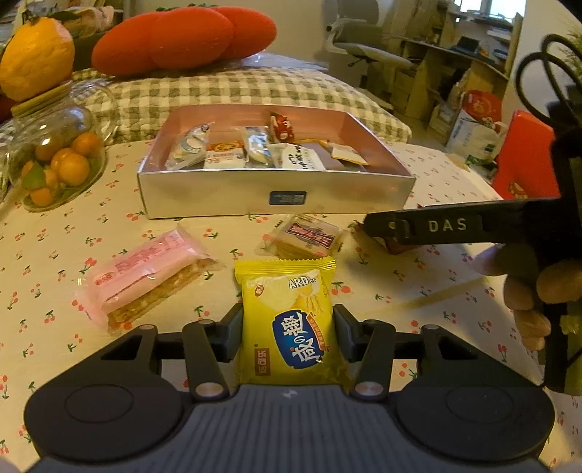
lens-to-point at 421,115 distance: 196 cm
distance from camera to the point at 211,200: 22 cm
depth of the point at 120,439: 4 cm
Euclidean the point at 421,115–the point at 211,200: 240 cm
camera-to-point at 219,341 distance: 10 cm
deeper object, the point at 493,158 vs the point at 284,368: the point at 493,158
